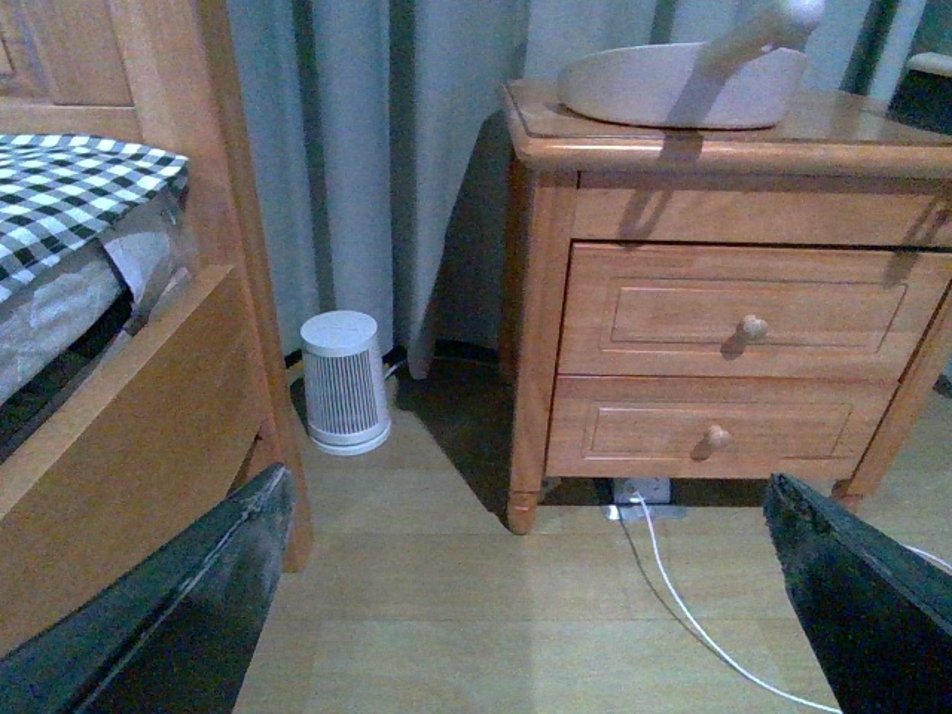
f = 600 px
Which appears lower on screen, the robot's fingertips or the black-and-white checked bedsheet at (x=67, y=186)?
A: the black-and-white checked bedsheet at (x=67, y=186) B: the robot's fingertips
B
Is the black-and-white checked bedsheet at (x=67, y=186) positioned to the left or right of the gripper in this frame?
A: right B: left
B
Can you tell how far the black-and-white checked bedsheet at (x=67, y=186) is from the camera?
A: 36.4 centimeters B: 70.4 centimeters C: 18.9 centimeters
A
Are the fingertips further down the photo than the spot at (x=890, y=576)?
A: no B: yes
A
